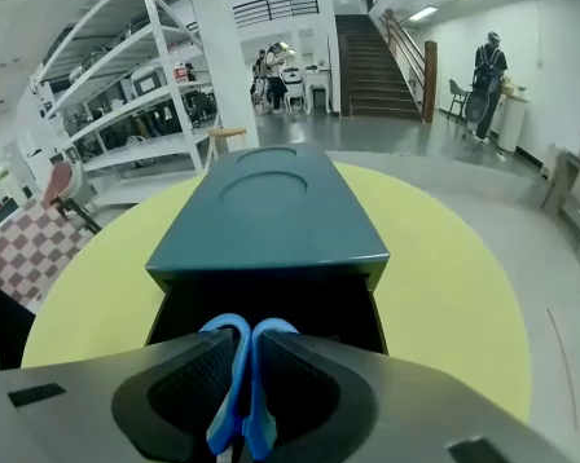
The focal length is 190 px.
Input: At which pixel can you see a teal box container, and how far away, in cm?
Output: <273, 208>, 14.1 cm
